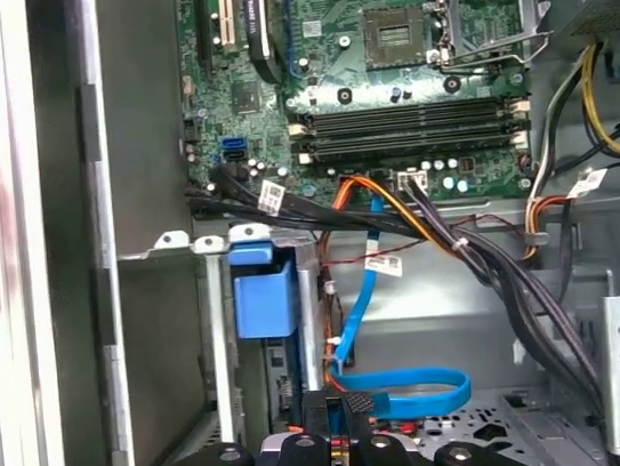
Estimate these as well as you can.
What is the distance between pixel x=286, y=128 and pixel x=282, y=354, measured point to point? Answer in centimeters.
about 18.5 cm

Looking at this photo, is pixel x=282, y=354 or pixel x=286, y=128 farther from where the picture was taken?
pixel x=286, y=128

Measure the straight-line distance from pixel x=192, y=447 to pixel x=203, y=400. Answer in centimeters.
about 6.8 cm

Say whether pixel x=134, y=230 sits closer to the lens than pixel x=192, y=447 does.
yep

